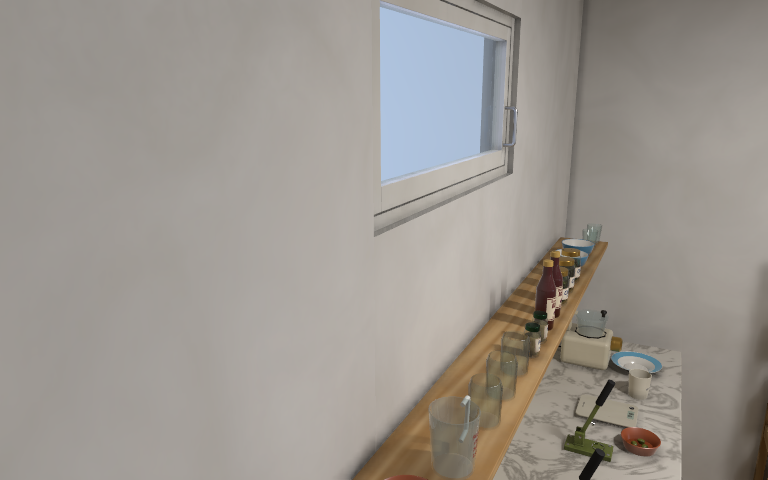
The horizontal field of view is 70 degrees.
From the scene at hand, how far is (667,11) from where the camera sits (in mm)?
2601

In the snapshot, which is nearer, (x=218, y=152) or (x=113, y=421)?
(x=113, y=421)

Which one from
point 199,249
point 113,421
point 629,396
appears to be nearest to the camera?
point 113,421

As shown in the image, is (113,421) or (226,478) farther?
(226,478)

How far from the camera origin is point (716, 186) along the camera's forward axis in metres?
2.668

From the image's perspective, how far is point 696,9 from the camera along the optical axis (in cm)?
254.7

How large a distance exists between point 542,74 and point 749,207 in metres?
1.317

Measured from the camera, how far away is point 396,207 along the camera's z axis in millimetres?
1170

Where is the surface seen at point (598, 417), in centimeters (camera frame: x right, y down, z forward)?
(83.3, 68.9, 214.8)

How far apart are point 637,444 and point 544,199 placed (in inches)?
40.81

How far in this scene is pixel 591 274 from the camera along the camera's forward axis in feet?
7.425

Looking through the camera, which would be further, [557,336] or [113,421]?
[557,336]

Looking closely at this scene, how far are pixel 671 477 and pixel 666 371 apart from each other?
807mm

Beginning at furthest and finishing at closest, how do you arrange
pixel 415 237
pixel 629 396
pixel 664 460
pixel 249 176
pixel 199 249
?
pixel 629 396 > pixel 664 460 > pixel 415 237 > pixel 249 176 > pixel 199 249

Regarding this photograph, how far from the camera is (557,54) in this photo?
234.0 cm

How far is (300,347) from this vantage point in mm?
866

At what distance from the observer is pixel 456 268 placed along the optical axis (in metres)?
1.486

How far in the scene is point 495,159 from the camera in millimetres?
1775

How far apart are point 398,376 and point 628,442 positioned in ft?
3.882

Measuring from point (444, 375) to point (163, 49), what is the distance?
1102 millimetres

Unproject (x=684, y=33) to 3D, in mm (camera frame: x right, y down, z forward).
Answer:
(1406, -966, 2590)

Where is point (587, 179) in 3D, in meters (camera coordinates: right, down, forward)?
(1.079, -0.321, 2.934)

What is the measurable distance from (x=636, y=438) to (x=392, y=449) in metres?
1.308
